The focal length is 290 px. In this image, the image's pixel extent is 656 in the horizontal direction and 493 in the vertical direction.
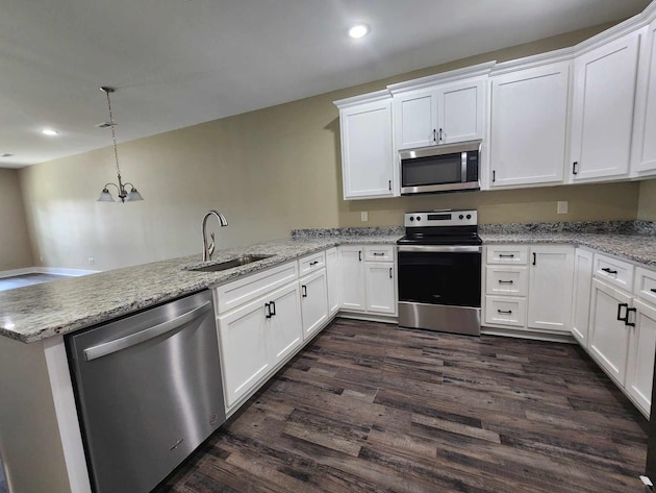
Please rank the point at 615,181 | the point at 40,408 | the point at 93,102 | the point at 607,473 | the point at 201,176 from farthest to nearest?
1. the point at 201,176
2. the point at 93,102
3. the point at 615,181
4. the point at 607,473
5. the point at 40,408

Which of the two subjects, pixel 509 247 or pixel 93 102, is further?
pixel 93 102

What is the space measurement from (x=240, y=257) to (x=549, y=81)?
3.00 m

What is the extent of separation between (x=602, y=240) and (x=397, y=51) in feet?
7.64

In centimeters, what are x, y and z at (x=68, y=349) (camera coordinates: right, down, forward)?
(-91, 36, 102)

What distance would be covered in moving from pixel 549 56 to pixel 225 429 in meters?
3.71

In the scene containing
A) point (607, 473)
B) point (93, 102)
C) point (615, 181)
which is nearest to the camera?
point (607, 473)

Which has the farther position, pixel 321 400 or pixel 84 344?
pixel 321 400

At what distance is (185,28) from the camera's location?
87.9 inches

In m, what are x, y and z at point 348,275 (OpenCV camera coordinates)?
(0.22, 0.32, 3.20)

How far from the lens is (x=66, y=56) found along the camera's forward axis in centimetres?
253

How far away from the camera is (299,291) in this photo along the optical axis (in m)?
2.48

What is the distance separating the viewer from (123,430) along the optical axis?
1.16m

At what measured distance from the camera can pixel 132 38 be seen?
2324 mm

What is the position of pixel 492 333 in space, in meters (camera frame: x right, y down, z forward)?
(1.55, 0.81, 2.76)

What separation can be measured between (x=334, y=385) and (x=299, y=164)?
2726 mm

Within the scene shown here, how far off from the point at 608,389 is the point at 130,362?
276 cm

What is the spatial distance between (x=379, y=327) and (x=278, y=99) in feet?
9.92

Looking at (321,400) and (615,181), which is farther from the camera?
(615,181)

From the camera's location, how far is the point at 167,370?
1.36 metres

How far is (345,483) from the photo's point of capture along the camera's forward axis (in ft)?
4.44

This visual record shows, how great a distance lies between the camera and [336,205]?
3.68 meters

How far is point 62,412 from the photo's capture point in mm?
1005
